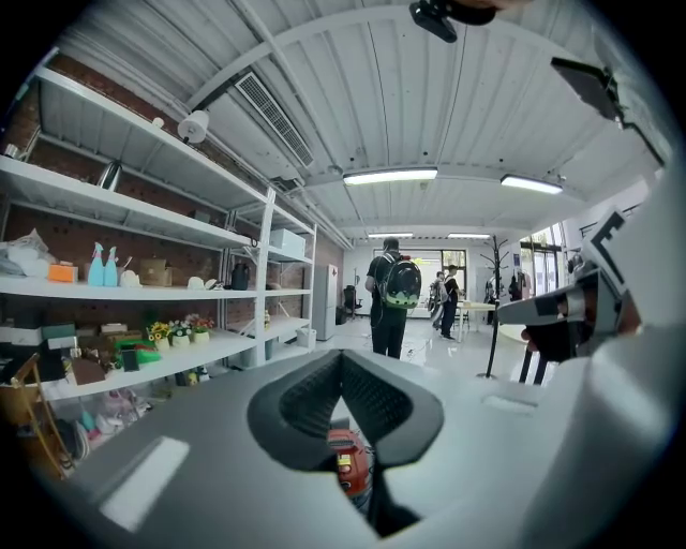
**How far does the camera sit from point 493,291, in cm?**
377.8 centimeters from the camera.

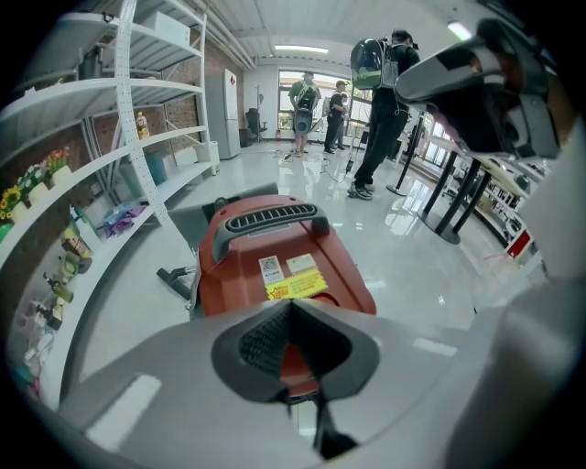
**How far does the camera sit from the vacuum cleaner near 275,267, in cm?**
13.2 centimeters from the camera.

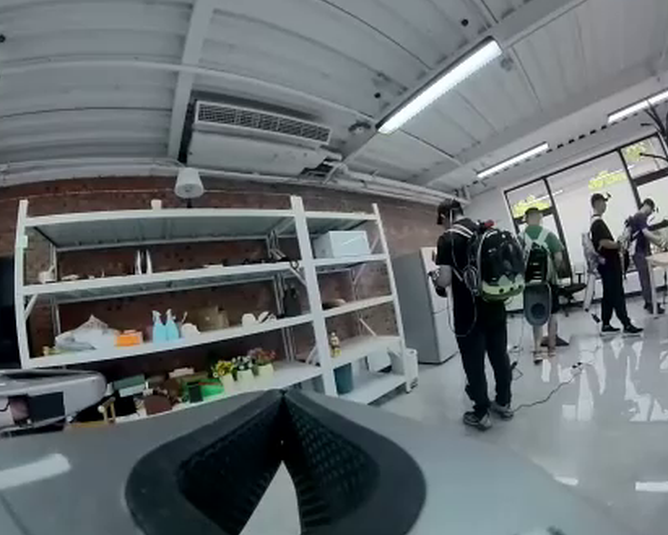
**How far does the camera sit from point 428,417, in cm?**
171.1 centimeters from the camera.

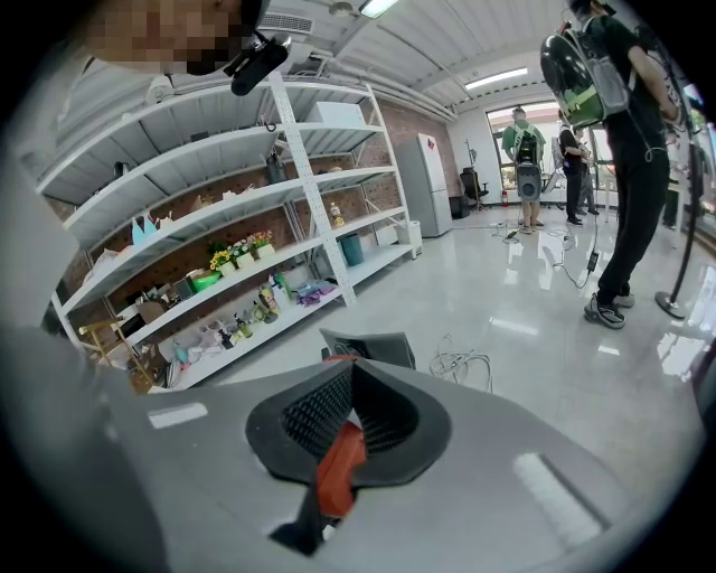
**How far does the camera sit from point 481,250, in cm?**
150.3 centimeters from the camera.

